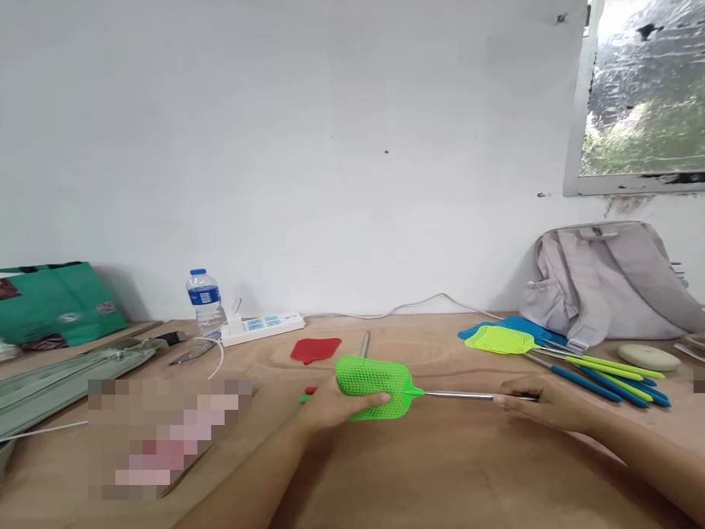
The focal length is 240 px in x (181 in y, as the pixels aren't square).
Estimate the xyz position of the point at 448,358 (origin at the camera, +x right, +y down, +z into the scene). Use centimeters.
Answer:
(19.6, 25.1, 46.6)

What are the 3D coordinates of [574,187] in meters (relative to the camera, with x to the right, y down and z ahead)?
(0.633, -0.292, 0.630)

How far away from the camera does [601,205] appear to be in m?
0.597

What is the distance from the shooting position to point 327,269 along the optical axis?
0.716 m

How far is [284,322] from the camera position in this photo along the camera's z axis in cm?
68.1

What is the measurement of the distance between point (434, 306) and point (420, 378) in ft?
1.070

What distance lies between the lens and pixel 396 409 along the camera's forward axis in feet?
0.969

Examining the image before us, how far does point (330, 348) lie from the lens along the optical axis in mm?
555

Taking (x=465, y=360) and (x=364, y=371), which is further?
(x=465, y=360)

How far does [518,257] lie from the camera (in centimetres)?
64.9

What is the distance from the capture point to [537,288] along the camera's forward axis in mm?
540

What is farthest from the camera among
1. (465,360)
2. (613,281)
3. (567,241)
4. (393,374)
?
(567,241)

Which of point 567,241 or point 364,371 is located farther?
point 567,241

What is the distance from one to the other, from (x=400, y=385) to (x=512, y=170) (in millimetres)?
712

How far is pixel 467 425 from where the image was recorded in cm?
30.9

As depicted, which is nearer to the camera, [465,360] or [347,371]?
[347,371]

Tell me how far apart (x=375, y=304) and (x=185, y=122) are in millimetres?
801

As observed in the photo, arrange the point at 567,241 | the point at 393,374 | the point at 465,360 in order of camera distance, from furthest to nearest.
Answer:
the point at 567,241
the point at 465,360
the point at 393,374

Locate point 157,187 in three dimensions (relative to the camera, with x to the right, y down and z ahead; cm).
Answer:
(-51.8, -27.5, 71.8)

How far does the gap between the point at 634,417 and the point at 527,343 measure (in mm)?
189

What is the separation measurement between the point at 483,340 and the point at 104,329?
102.1 cm

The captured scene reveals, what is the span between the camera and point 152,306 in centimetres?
84.0

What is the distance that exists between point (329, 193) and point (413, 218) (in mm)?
240
